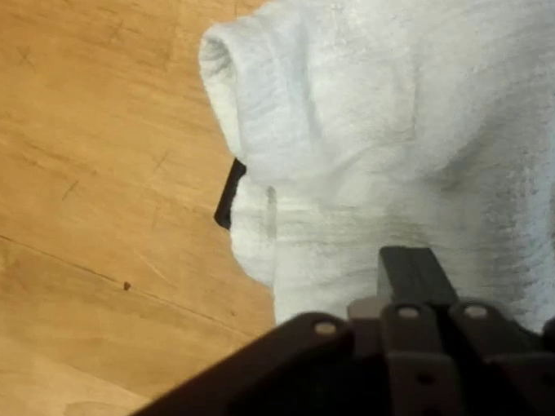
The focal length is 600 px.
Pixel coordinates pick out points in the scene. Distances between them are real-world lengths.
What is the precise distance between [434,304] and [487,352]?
25 millimetres

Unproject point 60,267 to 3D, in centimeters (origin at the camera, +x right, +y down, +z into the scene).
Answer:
(-15.3, 4.2, 43.0)

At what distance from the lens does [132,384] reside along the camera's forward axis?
44.0 cm

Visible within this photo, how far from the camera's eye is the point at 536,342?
0.121m

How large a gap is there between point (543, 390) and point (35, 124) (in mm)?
384

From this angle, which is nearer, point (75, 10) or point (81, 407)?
point (75, 10)

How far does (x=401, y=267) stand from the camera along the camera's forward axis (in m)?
0.153

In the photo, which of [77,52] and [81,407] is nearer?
[77,52]

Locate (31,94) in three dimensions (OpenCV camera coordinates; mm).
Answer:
(-163, -76, 403)

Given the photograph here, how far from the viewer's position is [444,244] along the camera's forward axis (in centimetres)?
20.5

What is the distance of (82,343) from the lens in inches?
17.36

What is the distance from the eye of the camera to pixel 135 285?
420 millimetres

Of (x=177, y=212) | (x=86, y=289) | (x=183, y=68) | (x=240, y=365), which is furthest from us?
(x=86, y=289)

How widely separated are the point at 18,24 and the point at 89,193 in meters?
0.118

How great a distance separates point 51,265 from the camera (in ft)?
1.414

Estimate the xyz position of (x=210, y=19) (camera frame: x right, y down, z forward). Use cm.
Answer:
(-4.0, -11.5, 36.5)

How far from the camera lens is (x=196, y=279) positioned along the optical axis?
0.409 m

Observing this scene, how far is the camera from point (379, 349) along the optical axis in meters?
0.121

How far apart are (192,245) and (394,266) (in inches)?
10.43

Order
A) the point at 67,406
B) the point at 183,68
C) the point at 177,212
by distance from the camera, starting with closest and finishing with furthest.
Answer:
the point at 183,68
the point at 177,212
the point at 67,406

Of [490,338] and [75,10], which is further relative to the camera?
[75,10]

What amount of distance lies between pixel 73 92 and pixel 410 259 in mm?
305

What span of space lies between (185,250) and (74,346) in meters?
0.118
